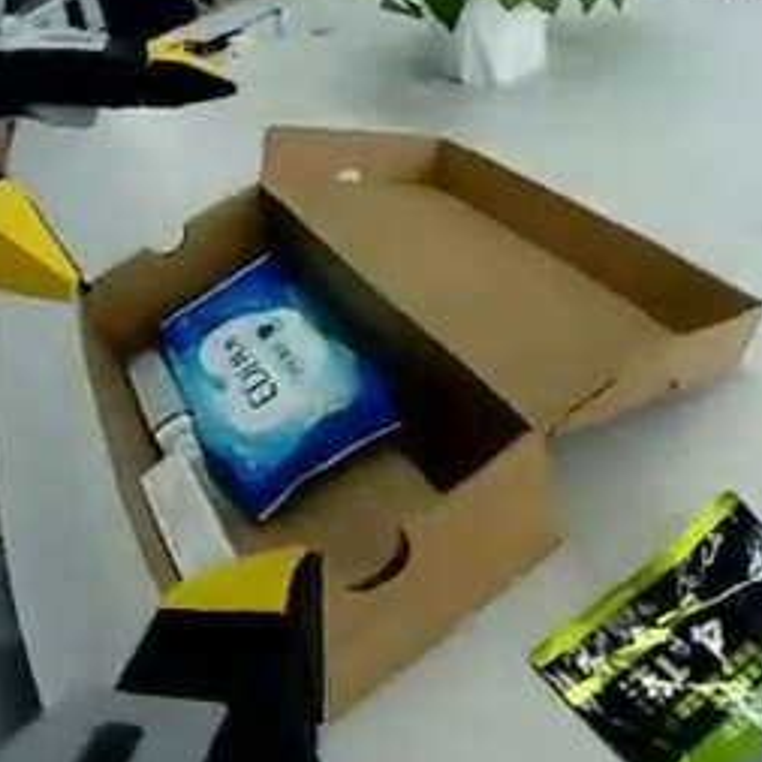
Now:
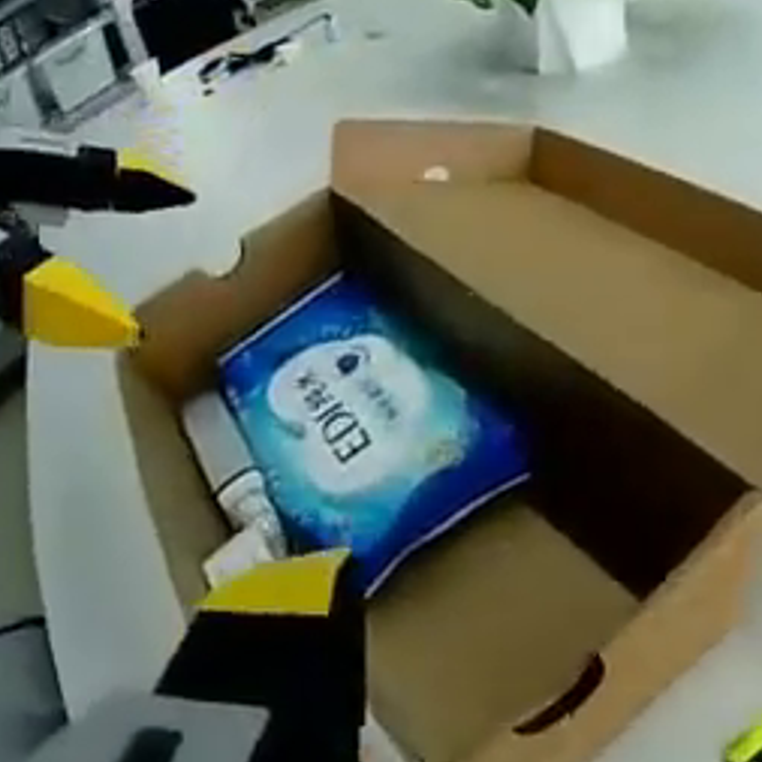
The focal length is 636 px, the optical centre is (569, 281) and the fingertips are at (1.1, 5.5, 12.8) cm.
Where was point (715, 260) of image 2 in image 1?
[578, 262]
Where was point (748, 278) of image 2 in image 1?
[603, 279]
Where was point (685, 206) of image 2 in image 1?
[555, 214]
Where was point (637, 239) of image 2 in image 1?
[514, 240]
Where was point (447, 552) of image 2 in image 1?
[330, 483]
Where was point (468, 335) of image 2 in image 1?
[362, 313]
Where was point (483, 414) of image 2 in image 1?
[367, 375]
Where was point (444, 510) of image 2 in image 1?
[330, 449]
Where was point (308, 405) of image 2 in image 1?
[231, 363]
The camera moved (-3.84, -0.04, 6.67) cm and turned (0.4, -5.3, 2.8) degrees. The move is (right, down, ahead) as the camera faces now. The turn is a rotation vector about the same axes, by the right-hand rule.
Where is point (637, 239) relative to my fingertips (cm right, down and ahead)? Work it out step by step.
Same point in image 1: (514, 240)
Lens distortion: small
With the camera's turn undone = (514, 240) rotated by (-0.4, 5.3, -2.8) degrees = (571, 246)
Shift in x = 571 - 637 = -66 px
Pixels from centre = 571 - 569 = 2 px
Depth = (focal length * move right - pixels from centre * move ahead) / shift = (636 * (-3.84) - 2 * 6.67) / (-66) = (-2442.24 - 13.34) / (-66) = -2455.58 / (-66) = 37.2 cm
Right of the camera = (x - centre x) * depth / focal length = (637 - 569) * 37.2 / 636 = 4.0 cm
Down from the camera = (y - centre y) * depth / focal length = (239 - 281) * 37.2 / 636 = -2.5 cm
Offset = (right, down, depth) - fingertips = (4.0, -2.5, 37.2) - (1.1, 5.5, 12.8) = (2.9, -8.0, 24.4) cm
Between the fingers? no
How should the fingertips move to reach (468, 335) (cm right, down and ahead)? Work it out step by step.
Same point in image 1: (362, 313)
Lens distortion: too large to triangulate
Depth by eye ~ 27.1 cm
Right of the camera = (x - centre x) * depth / focal length = (468 - 569) * 27.1 / 636 = -4.3 cm
Down from the camera = (y - centre y) * depth / focal length = (335 - 281) * 27.1 / 636 = 2.3 cm
Offset = (right, down, depth) - fingertips = (-4.3, 2.3, 27.1) - (1.1, 5.5, 12.8) = (-5.4, -3.2, 14.3) cm
Between the fingers? no
